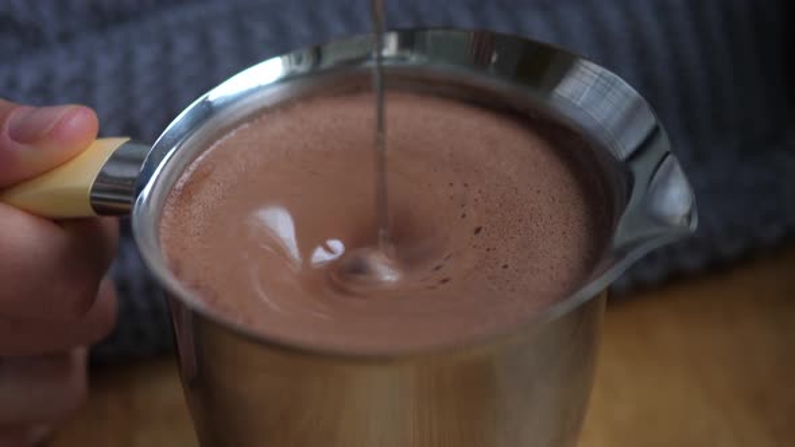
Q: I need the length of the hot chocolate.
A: 8 cm
